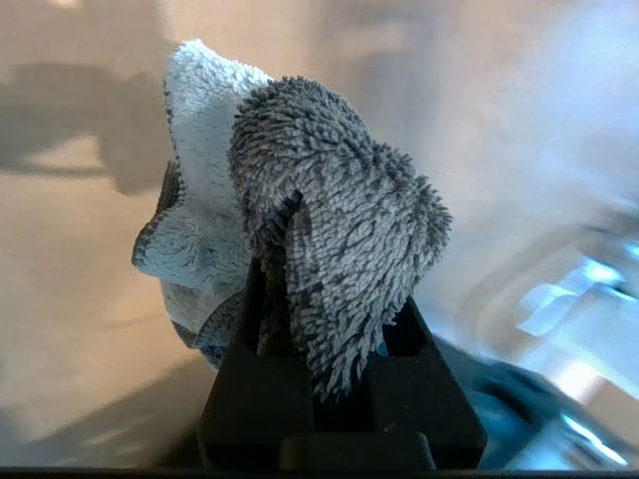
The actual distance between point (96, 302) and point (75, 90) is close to 17.8cm.
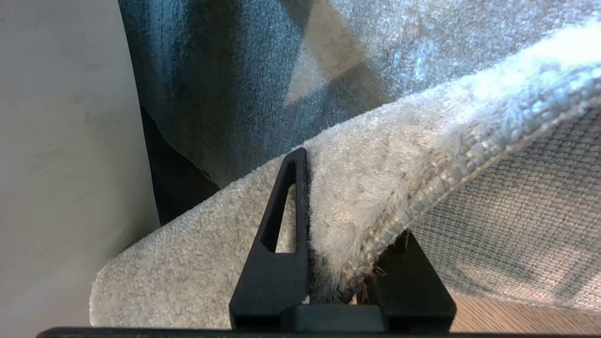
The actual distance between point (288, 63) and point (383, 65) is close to 9.7cm.
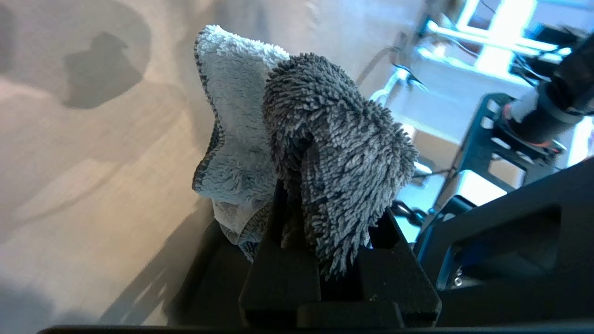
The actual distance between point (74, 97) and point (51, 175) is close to 8.1cm.
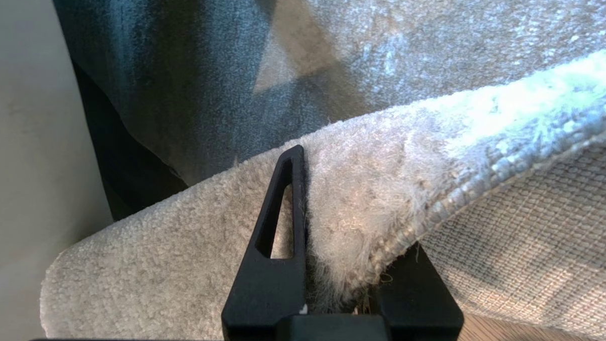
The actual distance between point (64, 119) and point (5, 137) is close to 2.7cm.
